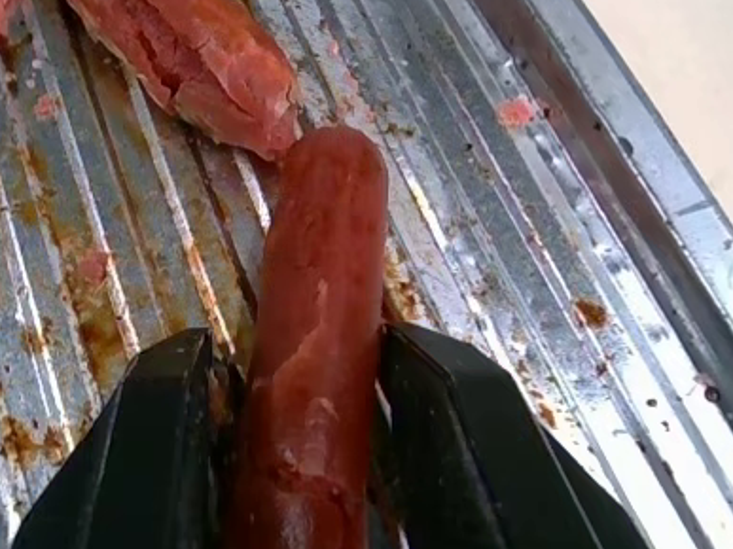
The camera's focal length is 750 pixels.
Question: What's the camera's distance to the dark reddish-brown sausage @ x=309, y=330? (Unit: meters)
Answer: 0.098 meters

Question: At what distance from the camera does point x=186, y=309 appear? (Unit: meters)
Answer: 0.112 meters

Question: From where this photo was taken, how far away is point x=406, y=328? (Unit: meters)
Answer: 0.102 meters

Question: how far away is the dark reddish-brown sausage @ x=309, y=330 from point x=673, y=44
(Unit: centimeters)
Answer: 11.5 centimeters

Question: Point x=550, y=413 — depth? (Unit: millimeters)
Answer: 120 millimeters

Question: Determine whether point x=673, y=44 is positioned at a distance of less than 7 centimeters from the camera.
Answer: no

